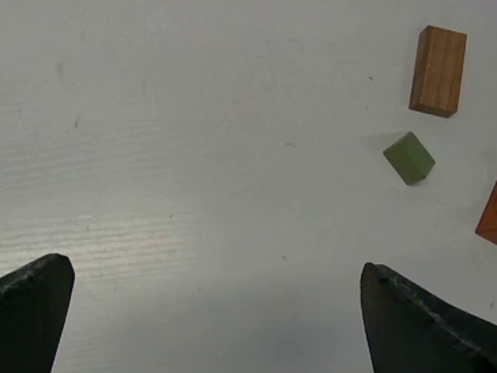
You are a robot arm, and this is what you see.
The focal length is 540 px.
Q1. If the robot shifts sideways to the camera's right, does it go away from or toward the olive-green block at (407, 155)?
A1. Toward.

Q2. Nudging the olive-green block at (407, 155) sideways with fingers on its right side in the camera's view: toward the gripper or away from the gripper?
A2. Toward the gripper.

